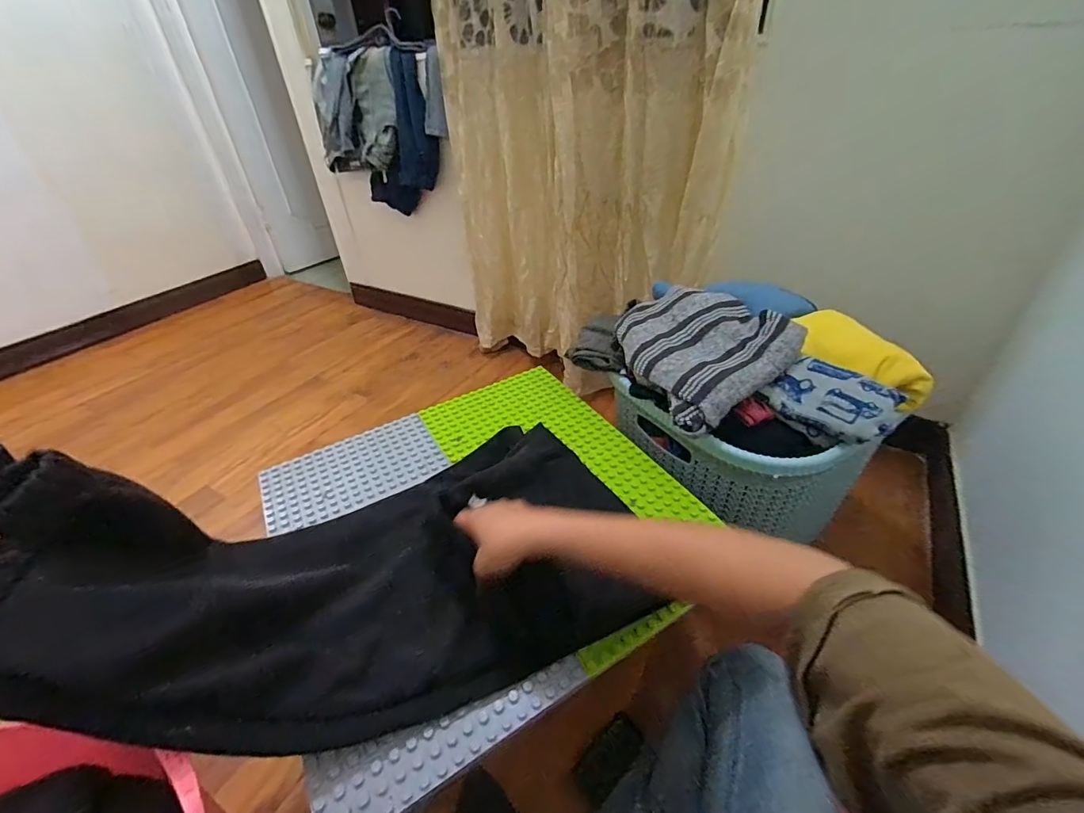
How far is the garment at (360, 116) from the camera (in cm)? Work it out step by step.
Opposite edges: (365, 47), (376, 171)
True span ≈ 36.5 cm
Span in pixels = √((376 − 365)² + (171 − 47)²) = 124 px
Focal length ≈ 460 px
Depth = focal length × true span / span in pixels = 460 × 36.5 / 124 = 135.4 cm
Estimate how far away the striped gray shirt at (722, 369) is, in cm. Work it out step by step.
Opposite edges: (676, 425), (802, 325)
True span ≈ 25.2 cm
Span in pixels = √((802 − 676)² + (425 − 325)²) = 161 px
Depth = focal length × true span / span in pixels = 460 × 25.2 / 161 = 72.0 cm
